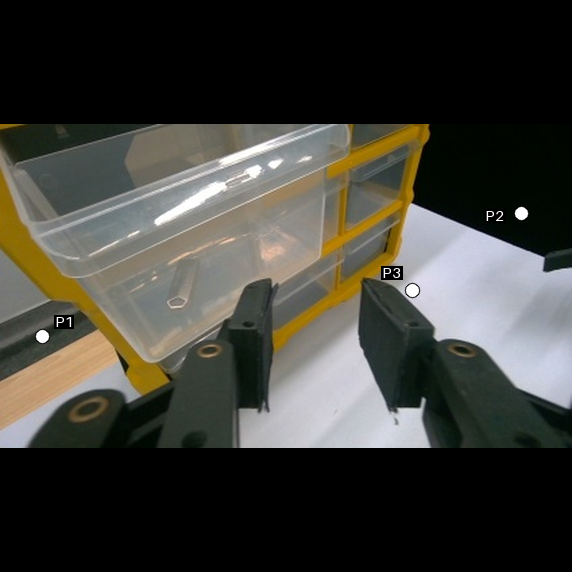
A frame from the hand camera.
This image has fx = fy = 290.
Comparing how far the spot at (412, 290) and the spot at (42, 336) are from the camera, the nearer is the spot at (412, 290).
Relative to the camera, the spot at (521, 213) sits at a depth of 0.800m.
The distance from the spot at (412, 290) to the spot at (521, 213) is 0.615m.
